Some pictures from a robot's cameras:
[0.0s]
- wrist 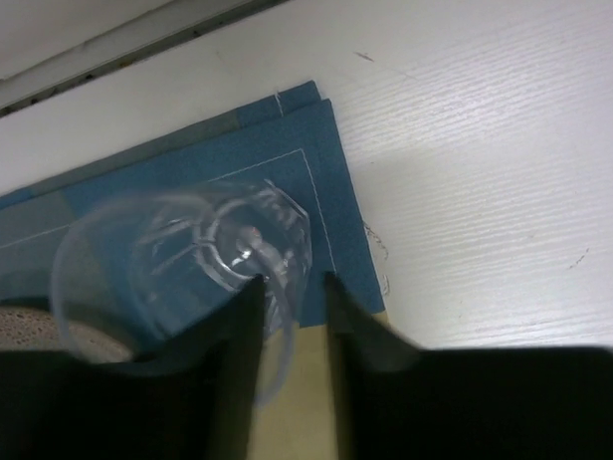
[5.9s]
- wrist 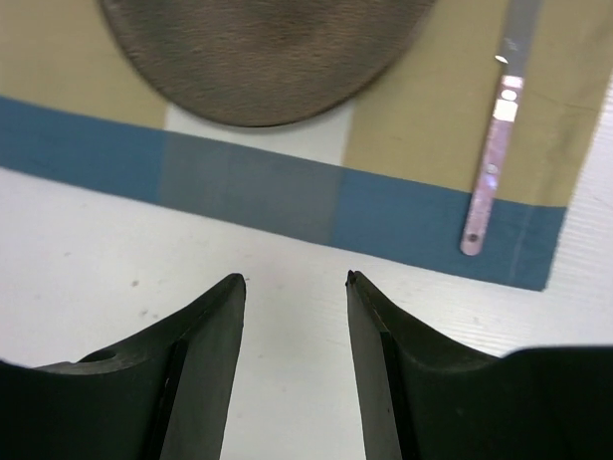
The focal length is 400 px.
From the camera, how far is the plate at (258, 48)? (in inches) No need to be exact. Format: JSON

{"answer_in": 11}

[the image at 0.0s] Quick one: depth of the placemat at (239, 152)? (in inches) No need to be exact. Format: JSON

{"answer_in": 8}

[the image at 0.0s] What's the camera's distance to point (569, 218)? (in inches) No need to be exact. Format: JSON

{"answer_in": 7}

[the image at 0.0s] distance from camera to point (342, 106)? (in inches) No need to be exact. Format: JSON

{"answer_in": 8}

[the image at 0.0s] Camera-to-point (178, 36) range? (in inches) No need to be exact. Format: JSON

{"answer_in": 8}

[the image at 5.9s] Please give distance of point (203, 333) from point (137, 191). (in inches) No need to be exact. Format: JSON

{"answer_in": 10}

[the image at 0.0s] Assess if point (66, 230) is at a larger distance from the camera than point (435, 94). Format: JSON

{"answer": true}

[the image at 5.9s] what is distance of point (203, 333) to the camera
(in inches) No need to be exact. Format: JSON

{"answer_in": 4}

